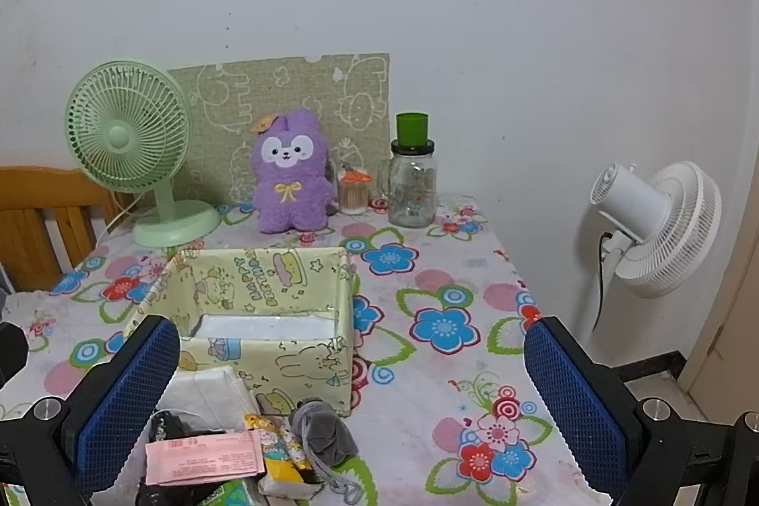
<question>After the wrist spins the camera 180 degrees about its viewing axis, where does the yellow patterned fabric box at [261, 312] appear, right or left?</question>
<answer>right</answer>
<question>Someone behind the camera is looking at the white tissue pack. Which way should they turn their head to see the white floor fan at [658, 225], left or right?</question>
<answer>right</answer>
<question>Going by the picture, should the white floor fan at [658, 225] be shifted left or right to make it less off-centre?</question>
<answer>left</answer>
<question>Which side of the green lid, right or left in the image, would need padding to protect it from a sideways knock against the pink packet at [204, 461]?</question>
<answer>left</answer>
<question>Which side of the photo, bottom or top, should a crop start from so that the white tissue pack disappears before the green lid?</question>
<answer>bottom</answer>
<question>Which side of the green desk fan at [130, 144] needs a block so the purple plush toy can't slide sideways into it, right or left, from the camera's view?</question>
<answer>right</answer>
